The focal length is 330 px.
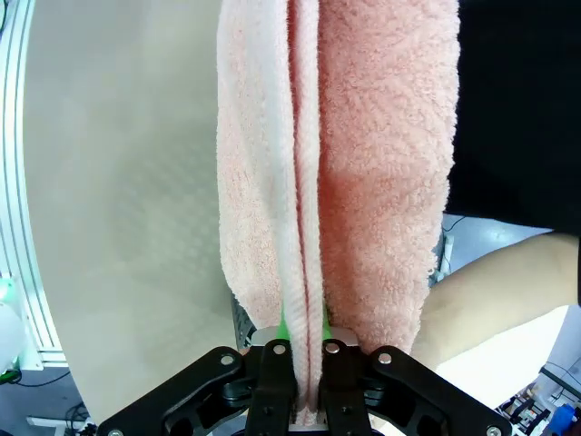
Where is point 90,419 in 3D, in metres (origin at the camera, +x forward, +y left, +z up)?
(1.434, 1.193, -1.155)

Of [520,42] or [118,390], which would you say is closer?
[520,42]

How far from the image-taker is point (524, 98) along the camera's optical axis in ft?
1.000

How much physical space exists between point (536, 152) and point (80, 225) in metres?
0.638

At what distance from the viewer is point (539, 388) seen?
304.3cm

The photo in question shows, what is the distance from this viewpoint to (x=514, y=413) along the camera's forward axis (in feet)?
8.630

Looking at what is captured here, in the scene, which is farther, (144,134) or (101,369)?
(101,369)

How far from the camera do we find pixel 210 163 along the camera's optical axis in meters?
0.478

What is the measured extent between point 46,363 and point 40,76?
0.641 m

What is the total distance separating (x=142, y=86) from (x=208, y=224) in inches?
9.27

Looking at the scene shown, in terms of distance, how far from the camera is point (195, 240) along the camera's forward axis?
50.1 centimetres

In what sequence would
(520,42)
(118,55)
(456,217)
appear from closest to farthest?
(520,42) → (118,55) → (456,217)

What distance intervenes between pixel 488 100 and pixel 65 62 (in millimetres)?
596

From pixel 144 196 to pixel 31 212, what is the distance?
0.642 ft

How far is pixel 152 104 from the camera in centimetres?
42.7

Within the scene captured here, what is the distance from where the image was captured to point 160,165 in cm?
45.4

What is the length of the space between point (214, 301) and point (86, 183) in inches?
11.21

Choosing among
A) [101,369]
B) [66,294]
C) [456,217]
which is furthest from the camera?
[456,217]

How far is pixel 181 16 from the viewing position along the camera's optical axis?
402 millimetres

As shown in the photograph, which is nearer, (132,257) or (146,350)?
(132,257)

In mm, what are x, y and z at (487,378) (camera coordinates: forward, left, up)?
(983, -739, -580)

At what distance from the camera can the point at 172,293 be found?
0.510 m

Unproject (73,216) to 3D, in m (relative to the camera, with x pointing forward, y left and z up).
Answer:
(0.425, 0.332, 0.012)
